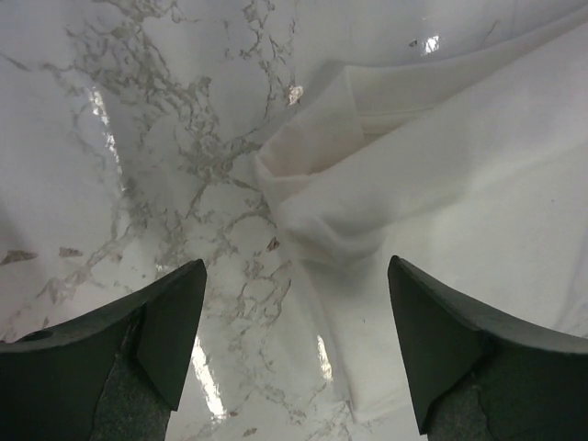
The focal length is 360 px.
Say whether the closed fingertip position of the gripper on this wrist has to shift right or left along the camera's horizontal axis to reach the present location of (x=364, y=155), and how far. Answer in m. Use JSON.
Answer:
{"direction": "right", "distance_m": 0.026}

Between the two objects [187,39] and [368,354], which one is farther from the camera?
[368,354]

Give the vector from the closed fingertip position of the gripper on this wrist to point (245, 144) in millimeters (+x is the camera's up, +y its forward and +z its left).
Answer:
(52, 9, 22)

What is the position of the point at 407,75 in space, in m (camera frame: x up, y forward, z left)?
(0.067, 0.163, -0.049)

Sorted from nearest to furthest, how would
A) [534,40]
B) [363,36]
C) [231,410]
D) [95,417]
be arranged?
[95,417] → [363,36] → [534,40] → [231,410]

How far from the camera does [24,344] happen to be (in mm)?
66

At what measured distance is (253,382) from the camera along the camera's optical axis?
0.227m

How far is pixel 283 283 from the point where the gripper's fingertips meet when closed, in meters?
0.051

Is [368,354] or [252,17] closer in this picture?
[252,17]

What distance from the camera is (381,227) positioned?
131mm

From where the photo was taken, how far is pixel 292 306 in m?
0.207

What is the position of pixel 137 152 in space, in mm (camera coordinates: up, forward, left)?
(28, 147, 66)

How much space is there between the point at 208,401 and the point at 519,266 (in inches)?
7.78

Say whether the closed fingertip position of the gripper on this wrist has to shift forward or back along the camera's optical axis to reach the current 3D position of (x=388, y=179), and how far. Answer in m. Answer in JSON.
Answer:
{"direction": "back", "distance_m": 0.023}

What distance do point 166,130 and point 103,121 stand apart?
23mm

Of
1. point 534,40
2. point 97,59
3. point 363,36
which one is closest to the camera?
point 97,59

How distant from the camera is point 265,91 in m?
0.150

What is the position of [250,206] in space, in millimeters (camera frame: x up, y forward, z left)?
(8, 172, 23)

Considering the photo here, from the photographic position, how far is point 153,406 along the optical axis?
0.312 feet

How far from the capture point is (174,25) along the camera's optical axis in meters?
0.131

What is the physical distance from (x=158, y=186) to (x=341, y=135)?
3.35 inches

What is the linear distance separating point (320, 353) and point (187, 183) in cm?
14.0

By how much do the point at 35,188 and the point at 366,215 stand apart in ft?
0.427

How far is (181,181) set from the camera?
0.516 ft

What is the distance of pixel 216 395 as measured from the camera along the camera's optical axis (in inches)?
8.77
